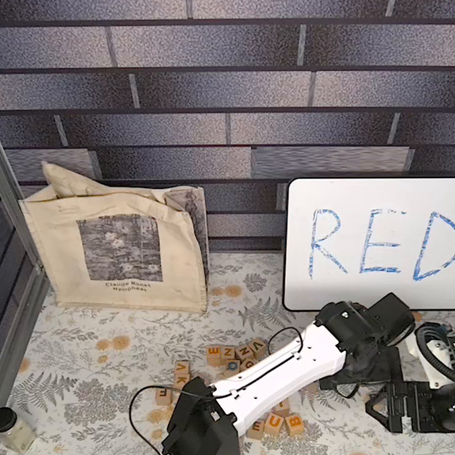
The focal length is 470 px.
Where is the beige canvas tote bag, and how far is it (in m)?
(96, 243), 1.008 m
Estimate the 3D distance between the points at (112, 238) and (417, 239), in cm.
63.8
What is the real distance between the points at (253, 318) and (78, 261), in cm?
41.3
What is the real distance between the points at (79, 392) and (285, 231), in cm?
54.2
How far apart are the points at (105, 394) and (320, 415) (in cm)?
44.3
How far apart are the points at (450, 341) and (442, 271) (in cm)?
50.6
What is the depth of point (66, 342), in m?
1.065
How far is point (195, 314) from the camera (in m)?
1.112
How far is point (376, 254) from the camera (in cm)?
99.7
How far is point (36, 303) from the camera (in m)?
1.157
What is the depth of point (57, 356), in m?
1.042
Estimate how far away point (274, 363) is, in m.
0.608
